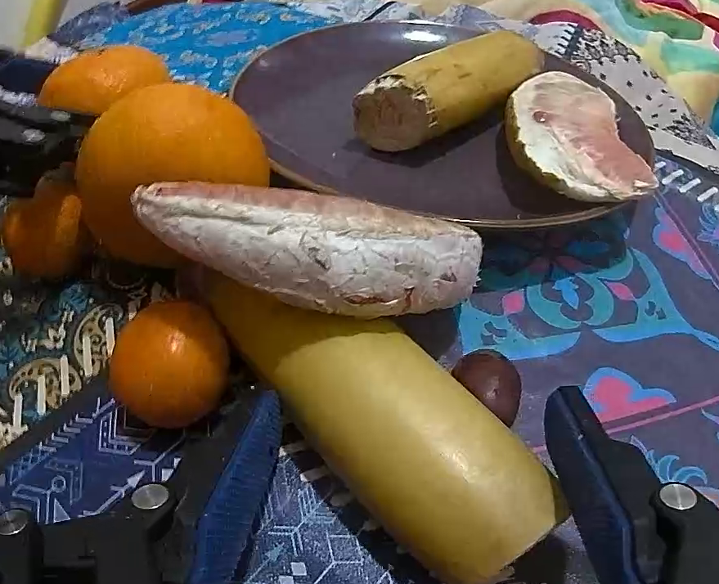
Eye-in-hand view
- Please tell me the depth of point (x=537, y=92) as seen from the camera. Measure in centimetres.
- Roughly 21 cm
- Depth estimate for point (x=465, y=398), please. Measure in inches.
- Roughly 4 in
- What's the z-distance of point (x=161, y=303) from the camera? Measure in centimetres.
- Roughly 13 cm
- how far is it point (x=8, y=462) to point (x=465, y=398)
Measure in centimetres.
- Roughly 13 cm
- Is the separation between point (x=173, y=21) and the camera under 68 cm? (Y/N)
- Y
